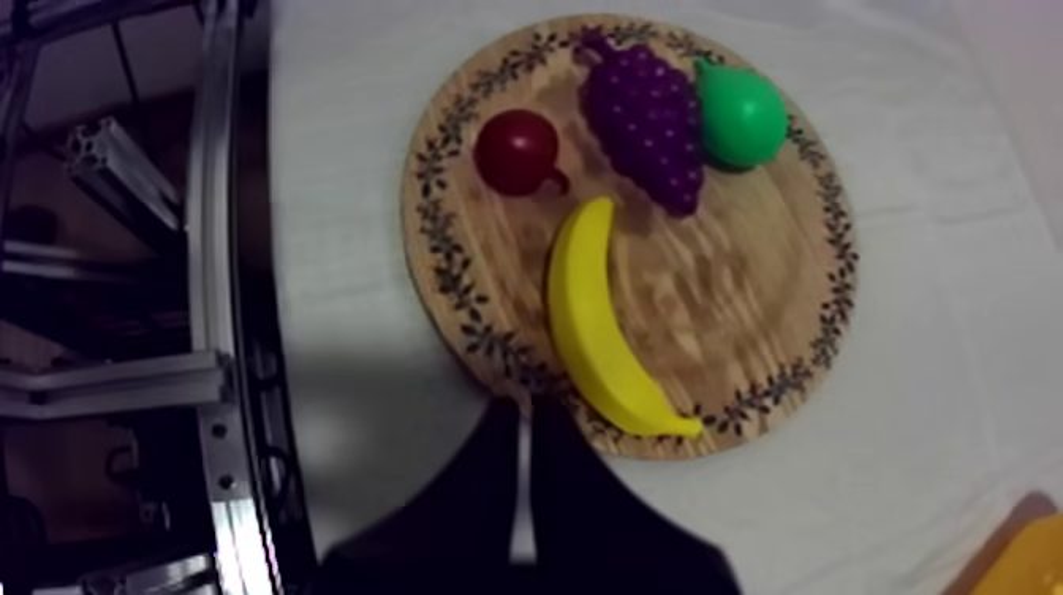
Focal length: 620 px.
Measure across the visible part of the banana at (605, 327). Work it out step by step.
Actual size ≈ 12.4 cm
Edge pixels: (563, 223), (648, 434)
Size in the image = √((648 - 563)² + (434 - 223)²) = 227 px
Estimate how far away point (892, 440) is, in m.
0.370
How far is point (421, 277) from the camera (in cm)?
32.9
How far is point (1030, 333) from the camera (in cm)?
42.4
